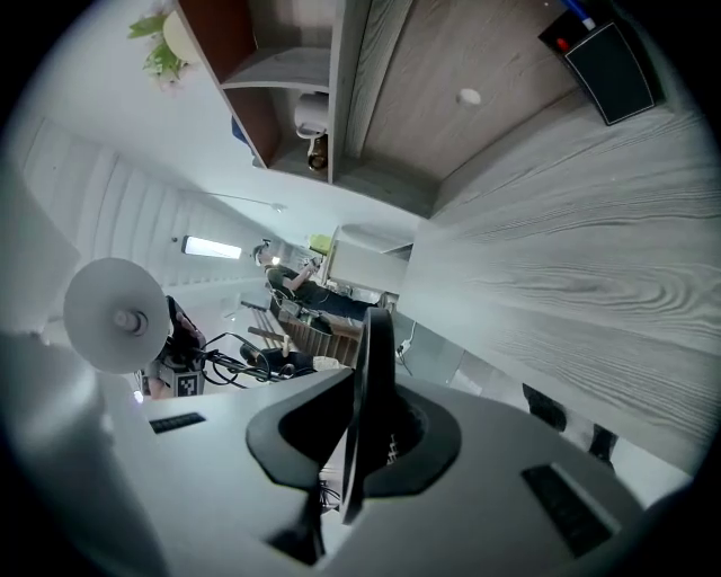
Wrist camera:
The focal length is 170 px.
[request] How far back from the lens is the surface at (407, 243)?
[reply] Around 149.9 centimeters.
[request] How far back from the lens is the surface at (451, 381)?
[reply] Around 74.0 centimeters.
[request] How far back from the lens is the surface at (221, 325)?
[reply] Around 353.7 centimeters.
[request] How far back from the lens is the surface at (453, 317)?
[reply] Around 32.0 centimeters.
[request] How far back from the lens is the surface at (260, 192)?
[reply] Around 109.1 centimeters.
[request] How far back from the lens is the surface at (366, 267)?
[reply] Around 124.1 centimeters.
